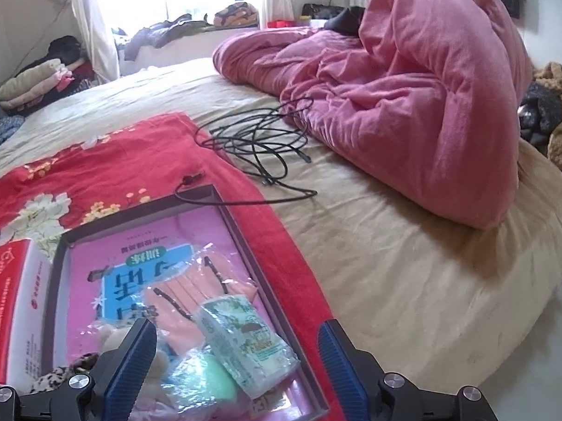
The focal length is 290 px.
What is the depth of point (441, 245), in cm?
29.6
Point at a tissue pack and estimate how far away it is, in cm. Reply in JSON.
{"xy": [250, 343], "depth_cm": 18.8}
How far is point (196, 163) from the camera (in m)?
0.49
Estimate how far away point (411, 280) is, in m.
0.27
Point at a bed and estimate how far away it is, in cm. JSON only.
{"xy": [408, 265], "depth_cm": 28.4}
